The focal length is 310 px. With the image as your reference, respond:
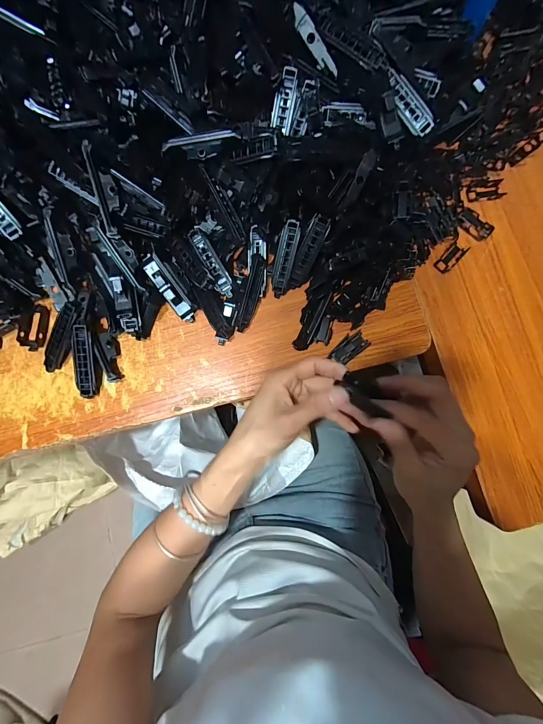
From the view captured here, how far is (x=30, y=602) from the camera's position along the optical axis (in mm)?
843

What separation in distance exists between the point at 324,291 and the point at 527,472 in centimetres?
28.6

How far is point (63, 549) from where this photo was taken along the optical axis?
88.1cm

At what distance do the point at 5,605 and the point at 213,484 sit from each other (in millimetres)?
1030

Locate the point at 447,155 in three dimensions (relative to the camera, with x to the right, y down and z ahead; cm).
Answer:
(20.4, -23.9, 35.5)

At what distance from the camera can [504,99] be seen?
0.362 meters

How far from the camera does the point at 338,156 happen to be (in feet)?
0.970

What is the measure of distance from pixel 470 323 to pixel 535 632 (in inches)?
26.18

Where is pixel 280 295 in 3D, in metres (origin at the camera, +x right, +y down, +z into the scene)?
(0.011, -0.076, 0.346)

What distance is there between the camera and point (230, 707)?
179 millimetres

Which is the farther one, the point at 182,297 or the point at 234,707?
the point at 182,297

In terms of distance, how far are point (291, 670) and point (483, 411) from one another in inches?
11.55

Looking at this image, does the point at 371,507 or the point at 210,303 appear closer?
the point at 210,303

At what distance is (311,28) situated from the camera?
27.7cm

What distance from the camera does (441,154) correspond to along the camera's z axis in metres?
0.349

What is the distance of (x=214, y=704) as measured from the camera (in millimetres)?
186

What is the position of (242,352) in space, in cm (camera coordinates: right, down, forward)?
(-3.2, -1.0, 34.0)

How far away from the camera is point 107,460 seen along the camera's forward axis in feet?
1.441

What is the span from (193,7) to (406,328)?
365mm

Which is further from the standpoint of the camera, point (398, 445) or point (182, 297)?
point (182, 297)

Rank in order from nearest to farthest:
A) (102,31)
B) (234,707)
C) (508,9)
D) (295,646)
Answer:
(234,707), (295,646), (102,31), (508,9)

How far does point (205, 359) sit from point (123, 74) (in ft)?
0.883

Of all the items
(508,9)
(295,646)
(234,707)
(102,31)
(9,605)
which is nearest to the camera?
(234,707)
